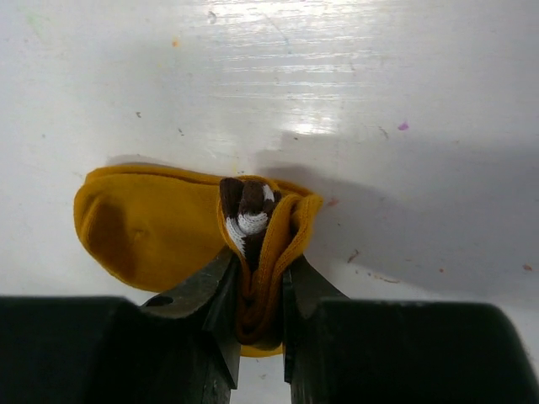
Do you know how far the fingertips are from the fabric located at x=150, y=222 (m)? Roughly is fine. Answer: 0.07 m
